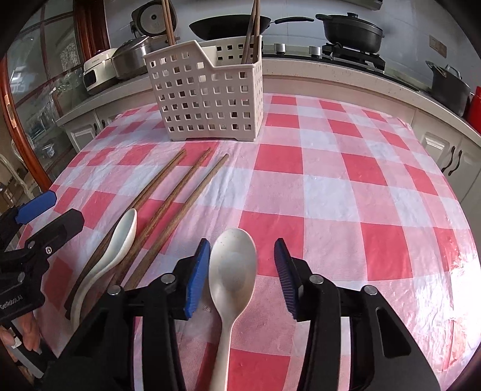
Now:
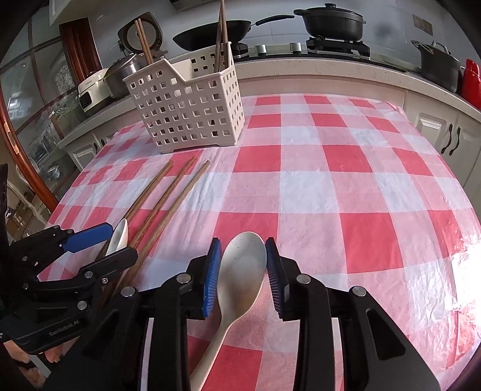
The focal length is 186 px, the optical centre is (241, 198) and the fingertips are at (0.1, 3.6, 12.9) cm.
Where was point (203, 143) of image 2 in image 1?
[220, 135]
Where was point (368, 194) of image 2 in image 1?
[384, 207]
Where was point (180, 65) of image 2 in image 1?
[206, 50]
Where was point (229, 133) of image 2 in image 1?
[250, 128]
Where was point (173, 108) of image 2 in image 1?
[195, 94]
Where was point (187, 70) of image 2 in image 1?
[212, 57]
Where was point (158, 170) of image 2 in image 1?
[170, 158]
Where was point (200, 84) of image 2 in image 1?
[229, 73]
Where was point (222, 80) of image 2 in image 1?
[253, 72]
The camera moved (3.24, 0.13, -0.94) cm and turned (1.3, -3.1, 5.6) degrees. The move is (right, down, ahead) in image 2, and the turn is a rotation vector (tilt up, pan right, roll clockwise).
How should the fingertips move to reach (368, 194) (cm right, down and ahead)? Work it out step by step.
In image 1: (384, 207)
Lens distortion: too large to triangulate
Depth: about 15.6 cm
Right of the camera: about 12.8 cm
Down from the camera: about -0.4 cm
Offset = (right, down, depth) - fingertips = (12.8, -0.4, 15.6) - (0.1, 3.6, 12.9) = (12.7, -4.0, 2.7) cm
Between the fingers? no
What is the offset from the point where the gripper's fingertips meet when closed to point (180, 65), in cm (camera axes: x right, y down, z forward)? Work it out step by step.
In image 1: (206, 50)
Lens distortion: too large to triangulate
Depth: about 20.6 cm
Right of the camera: about -8.8 cm
Down from the camera: about -19.3 cm
Offset = (right, down, depth) - fingertips = (-8.8, -19.3, 20.6) - (0.1, 3.6, 12.9) = (-8.9, -22.9, 7.7) cm
Between the fingers? no
